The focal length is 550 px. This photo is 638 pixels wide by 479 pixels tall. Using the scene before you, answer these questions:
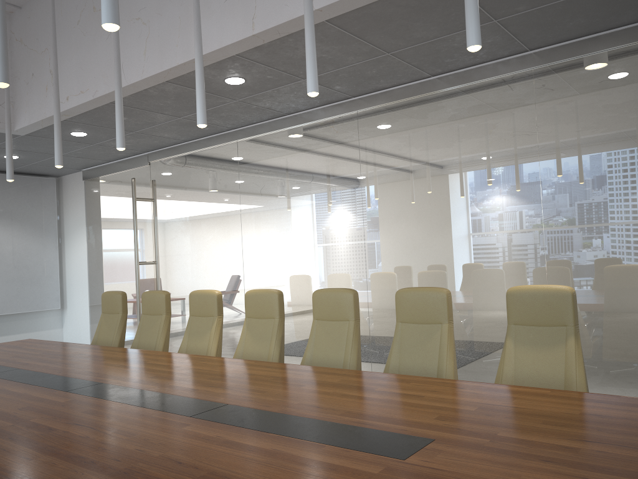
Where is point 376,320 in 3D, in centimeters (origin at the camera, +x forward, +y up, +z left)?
(632, -92, -65)

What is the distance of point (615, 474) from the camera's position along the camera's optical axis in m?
1.81

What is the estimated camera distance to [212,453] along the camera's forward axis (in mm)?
2225

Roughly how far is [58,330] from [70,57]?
617 cm

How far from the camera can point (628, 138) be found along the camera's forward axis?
476 cm

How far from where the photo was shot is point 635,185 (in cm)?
473

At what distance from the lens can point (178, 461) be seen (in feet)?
7.06

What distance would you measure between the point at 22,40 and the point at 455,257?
19.3 feet

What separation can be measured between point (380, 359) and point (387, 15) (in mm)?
3684

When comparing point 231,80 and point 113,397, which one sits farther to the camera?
point 231,80

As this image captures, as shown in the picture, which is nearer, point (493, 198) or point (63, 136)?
point (493, 198)

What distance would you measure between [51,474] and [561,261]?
14.7 feet

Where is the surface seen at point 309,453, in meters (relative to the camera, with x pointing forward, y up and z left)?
(2.17, -0.84, 0.04)

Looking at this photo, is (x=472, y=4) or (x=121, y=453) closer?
(x=121, y=453)

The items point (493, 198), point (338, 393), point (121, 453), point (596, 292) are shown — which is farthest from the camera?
point (493, 198)

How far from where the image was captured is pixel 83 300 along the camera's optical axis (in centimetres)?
1018

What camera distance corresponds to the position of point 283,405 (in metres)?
2.91

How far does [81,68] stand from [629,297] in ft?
19.4

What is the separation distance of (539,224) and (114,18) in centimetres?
423

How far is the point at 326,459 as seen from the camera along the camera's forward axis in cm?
208

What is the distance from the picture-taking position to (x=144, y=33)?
5370 millimetres

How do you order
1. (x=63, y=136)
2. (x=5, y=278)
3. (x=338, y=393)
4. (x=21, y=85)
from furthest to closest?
(x=5, y=278), (x=63, y=136), (x=21, y=85), (x=338, y=393)

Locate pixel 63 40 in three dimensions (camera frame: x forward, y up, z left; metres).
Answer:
(6.30, 2.26, 2.92)
